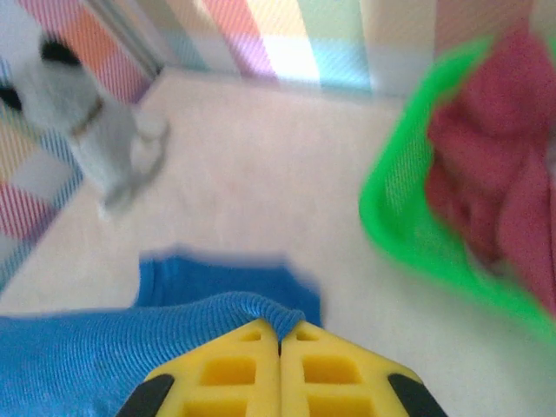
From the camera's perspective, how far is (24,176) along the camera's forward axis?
645mm

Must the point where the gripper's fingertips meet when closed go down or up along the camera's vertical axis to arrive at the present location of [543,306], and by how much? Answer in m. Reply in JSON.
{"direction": "down", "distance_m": 0.034}

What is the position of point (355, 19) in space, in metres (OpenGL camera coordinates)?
(0.103, 0.240, -0.427)

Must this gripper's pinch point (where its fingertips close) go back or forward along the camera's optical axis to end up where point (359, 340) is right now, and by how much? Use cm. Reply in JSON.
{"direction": "forward", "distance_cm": 27.6}

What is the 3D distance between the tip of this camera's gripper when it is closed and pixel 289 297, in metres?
0.33

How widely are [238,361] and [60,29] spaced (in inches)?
29.98

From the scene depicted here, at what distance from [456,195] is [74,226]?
24.20 inches

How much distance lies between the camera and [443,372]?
330 millimetres

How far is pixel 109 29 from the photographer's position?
0.69 metres

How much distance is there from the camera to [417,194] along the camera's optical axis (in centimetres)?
40.1

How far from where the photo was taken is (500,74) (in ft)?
1.11

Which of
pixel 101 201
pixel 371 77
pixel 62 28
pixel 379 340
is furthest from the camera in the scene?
pixel 62 28

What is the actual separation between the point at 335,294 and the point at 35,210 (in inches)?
24.63

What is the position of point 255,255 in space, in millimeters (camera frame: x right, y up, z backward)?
(-24, -62, -459)

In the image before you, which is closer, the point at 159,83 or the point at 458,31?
the point at 458,31

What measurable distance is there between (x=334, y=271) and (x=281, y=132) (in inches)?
9.55

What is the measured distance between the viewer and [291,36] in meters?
0.51

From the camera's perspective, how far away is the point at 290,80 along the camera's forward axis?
0.59 m

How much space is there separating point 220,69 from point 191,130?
6.01 inches

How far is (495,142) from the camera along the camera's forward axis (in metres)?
0.34

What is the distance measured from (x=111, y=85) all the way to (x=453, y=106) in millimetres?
672

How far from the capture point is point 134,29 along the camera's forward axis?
69.9 cm

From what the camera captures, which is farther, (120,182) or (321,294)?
(120,182)

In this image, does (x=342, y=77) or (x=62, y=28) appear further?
(x=62, y=28)

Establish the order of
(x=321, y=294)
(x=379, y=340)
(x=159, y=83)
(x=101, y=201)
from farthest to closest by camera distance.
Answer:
1. (x=159, y=83)
2. (x=101, y=201)
3. (x=321, y=294)
4. (x=379, y=340)

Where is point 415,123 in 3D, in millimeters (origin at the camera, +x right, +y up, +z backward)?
(152, 92, -363)

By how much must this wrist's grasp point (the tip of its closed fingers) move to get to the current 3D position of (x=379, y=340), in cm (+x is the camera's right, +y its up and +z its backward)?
(11.1, -10.5, -26.9)
